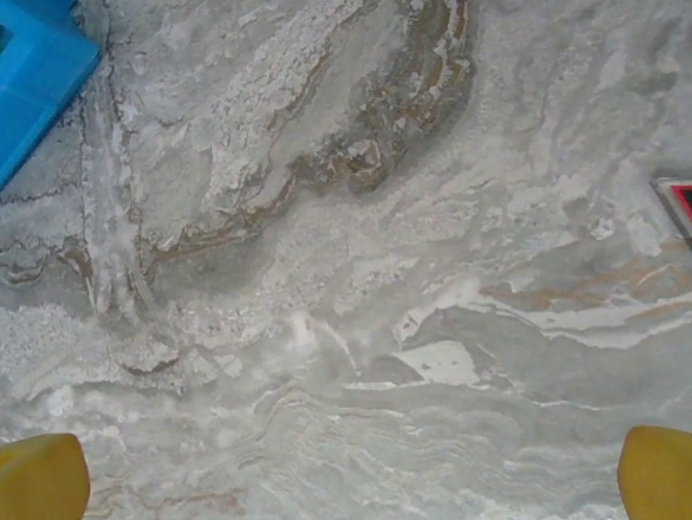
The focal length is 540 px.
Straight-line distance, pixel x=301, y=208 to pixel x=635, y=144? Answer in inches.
around 5.9 in
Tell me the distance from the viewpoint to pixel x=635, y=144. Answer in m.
around 0.212 m
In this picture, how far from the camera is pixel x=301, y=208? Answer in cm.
around 26.7 cm
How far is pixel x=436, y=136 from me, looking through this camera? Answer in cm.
around 24.2 cm
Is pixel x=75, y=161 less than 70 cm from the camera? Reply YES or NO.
YES
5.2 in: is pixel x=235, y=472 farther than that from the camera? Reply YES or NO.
YES
